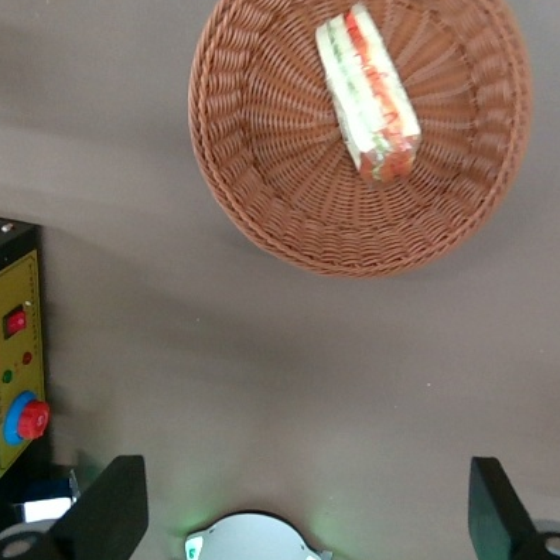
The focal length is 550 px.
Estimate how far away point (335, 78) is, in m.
0.44
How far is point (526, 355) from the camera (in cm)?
62.4
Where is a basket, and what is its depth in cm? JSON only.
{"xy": [252, 154], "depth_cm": 53.0}
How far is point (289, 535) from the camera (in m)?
0.71
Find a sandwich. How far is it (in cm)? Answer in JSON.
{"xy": [366, 91], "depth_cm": 42.1}
